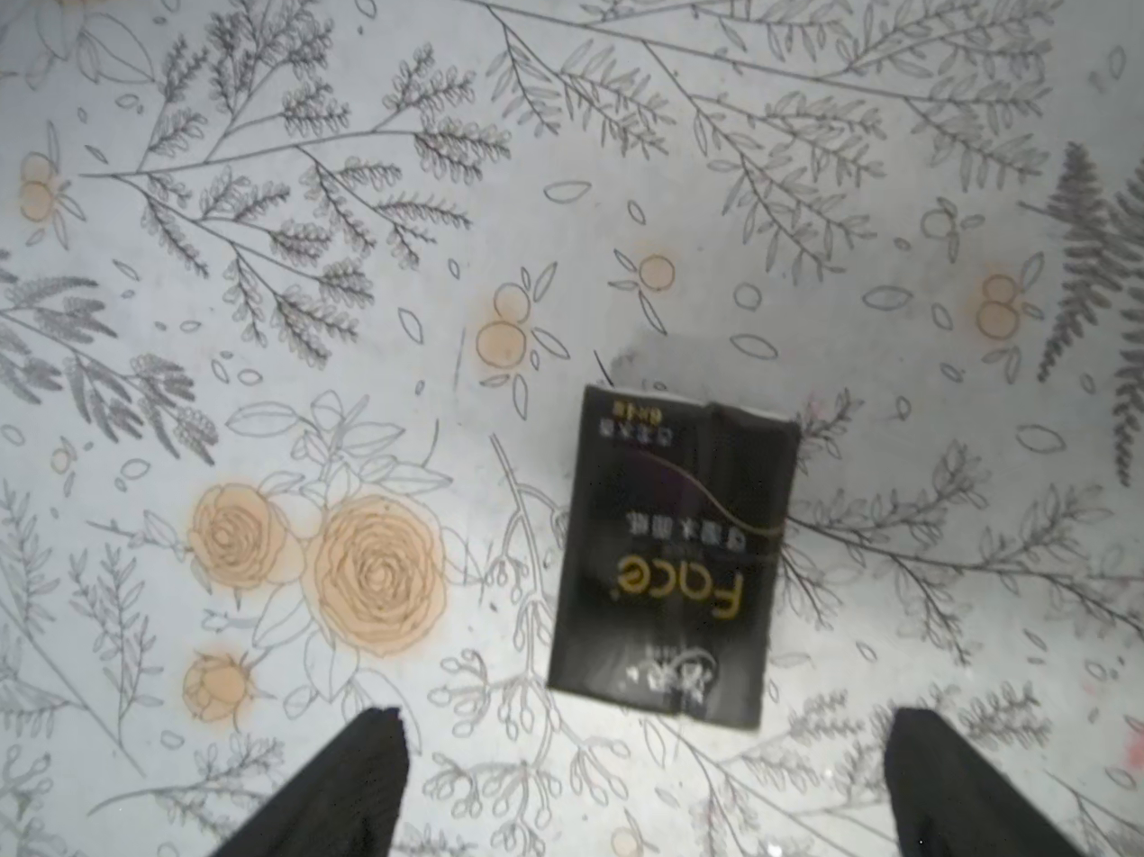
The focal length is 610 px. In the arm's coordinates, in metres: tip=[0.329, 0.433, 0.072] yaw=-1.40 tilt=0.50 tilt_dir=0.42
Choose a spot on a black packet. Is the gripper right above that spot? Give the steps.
Black packet: pixel (674, 557)
Spot straight below the gripper: (669, 662)
Offset right in the image: about 0.001 m
Offset up in the image: about 0.021 m
Image right, in the arm's axes = (cos(yaw), sin(yaw)) = (cos(-1.40), sin(-1.40)) = (0.170, -0.985)
Image up, in the arm's axes = (-sin(yaw), cos(yaw)) = (0.985, 0.170)
Move = offset right * image right + offset up * image up = 0.001 * (0.170, -0.985) + 0.021 * (0.985, 0.170) = (0.021, 0.003) m
Goal = tip + move = (0.329, 0.433) + (0.021, 0.003) = (0.350, 0.436) m
Distance to move = sqrt(0.021^2 + 0.003^2) = 0.021 m
Lined up (within 0.02 m)? 0.021 >= 0.02, so no
